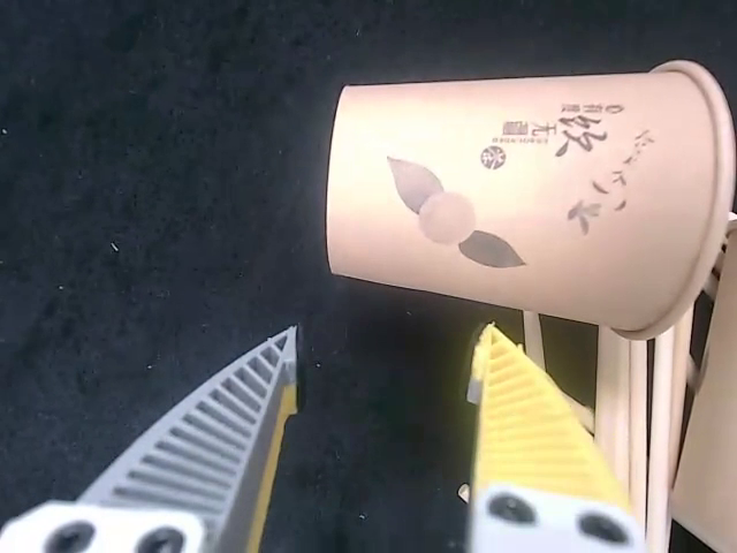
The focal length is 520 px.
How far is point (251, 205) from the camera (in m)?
0.18
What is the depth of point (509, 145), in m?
0.12
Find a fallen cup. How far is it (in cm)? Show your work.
Pixel: (519, 207)
Opposite edges: (530, 78), (530, 310)
Span in pixels = 310 - 78 = 232 px
Actual span ~ 5.6 cm
Distance from the camera = focal length * actual span / span in pixels = 520 * 5.6 / 232 = 12.6 cm
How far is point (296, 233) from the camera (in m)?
0.18
